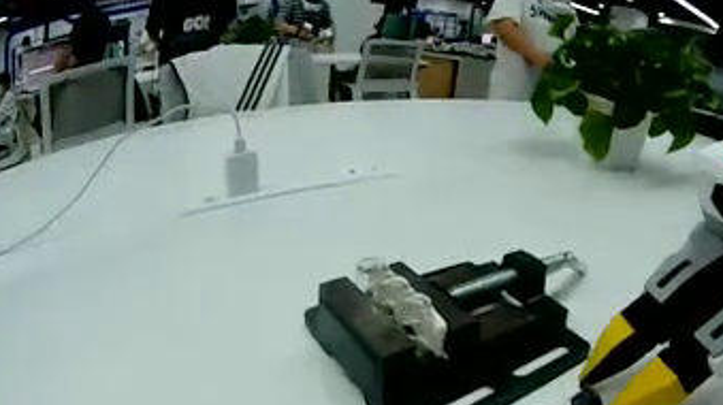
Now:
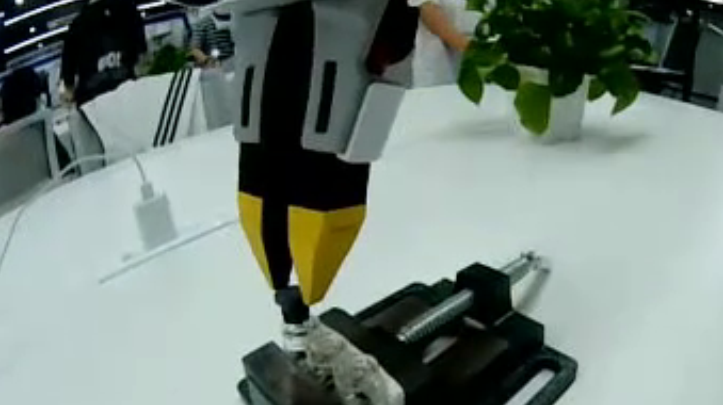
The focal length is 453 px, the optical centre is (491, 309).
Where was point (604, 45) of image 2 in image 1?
[669, 87]
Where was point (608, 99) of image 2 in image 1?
[667, 137]
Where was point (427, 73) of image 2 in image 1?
[503, 86]
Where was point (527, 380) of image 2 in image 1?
[547, 350]
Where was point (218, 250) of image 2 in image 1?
[301, 207]
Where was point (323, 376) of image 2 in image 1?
[384, 304]
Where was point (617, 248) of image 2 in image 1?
[647, 267]
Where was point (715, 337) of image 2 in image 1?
hidden
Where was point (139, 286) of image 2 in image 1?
[220, 225]
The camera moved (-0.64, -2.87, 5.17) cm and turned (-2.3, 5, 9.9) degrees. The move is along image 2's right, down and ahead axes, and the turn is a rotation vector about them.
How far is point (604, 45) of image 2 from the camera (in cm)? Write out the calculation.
In image 1: (669, 87)
Lens distortion: too large to triangulate
Depth by eye ~ 64.0 cm
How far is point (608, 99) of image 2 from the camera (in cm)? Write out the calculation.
In image 1: (667, 137)
Lens distortion: too large to triangulate
Depth by eye ~ 128.7 cm
